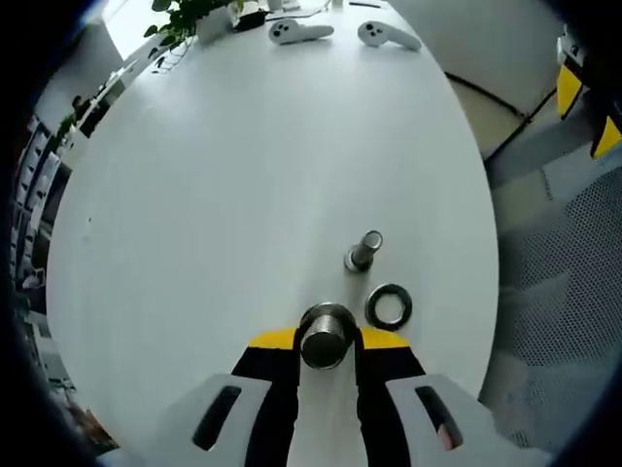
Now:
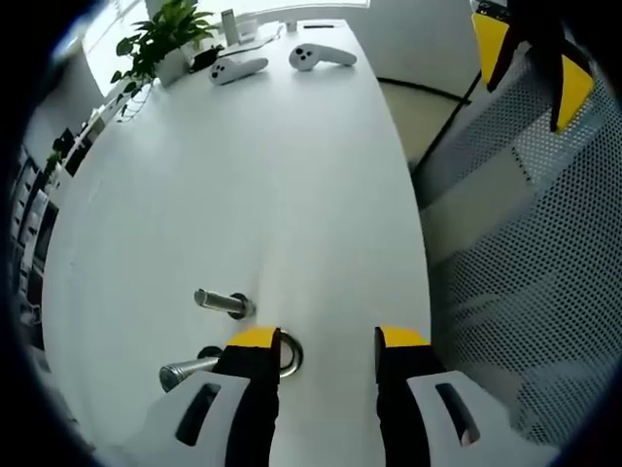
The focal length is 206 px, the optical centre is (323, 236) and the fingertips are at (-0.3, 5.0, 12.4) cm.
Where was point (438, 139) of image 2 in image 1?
[509, 140]
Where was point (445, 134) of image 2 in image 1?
[517, 136]
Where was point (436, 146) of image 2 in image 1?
[507, 145]
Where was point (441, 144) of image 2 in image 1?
[512, 144]
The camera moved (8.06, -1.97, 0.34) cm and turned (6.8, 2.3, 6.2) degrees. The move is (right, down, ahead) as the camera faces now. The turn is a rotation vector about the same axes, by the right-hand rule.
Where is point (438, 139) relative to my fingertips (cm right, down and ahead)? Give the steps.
Same point in image 1: (509, 140)
Lens distortion: too large to triangulate
Depth ≈ 15.5 cm
Right of the camera ≈ 10.7 cm
Down from the camera ≈ -9.1 cm
From the fingertips = (right, down, depth) − fingertips = (10.7, -9.1, 15.5) − (-0.3, 5.0, 12.4) = (11.0, -14.1, 3.1) cm
Between the fingers? no
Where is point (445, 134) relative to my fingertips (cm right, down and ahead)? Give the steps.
Same point in image 1: (517, 136)
Lens distortion: too large to triangulate
Depth ≈ 14.6 cm
Right of the camera ≈ 11.0 cm
Down from the camera ≈ -9.2 cm
From the fingertips = (right, down, depth) − fingertips = (11.0, -9.2, 14.6) − (-0.3, 5.0, 12.4) = (11.3, -14.2, 2.2) cm
Between the fingers? no
